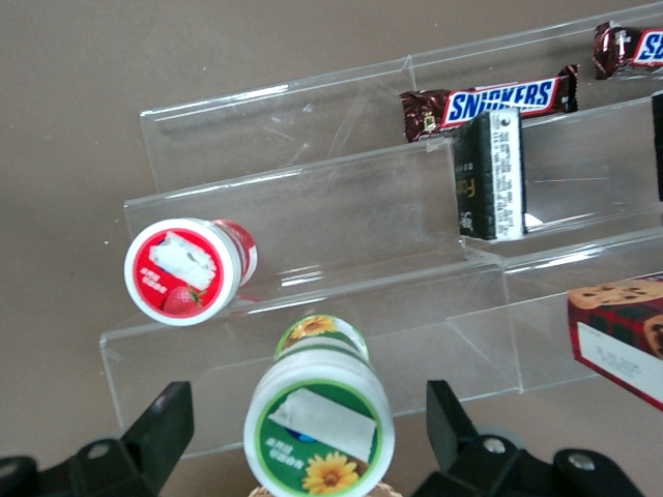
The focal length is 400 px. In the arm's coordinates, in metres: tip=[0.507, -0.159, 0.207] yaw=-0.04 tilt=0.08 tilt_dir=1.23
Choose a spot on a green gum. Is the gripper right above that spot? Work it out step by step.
Green gum: at (317, 426)
Where the gripper would land: (311, 386)
Gap right in the image ≈ 0.002 m
Gap up in the image ≈ -0.008 m
Image right, in the arm's axes = (cos(yaw), sin(yaw)) = (cos(-0.04), sin(-0.04)) = (0.999, -0.040)
Image up, in the arm's axes = (-sin(yaw), cos(yaw)) = (0.040, 0.999)
Move = gap right × image right + gap up × image up = 0.002 × (0.999, -0.040) + (-0.008) × (0.040, 0.999) = (0.002, -0.008) m
Goal = tip + move = (0.507, -0.159) + (0.002, -0.008) = (0.509, -0.167) m
Length of the move = √(0.002² + (-0.008)²) = 0.008 m
Lined up (within 0.02 m)? 0.008 < 0.02, so yes
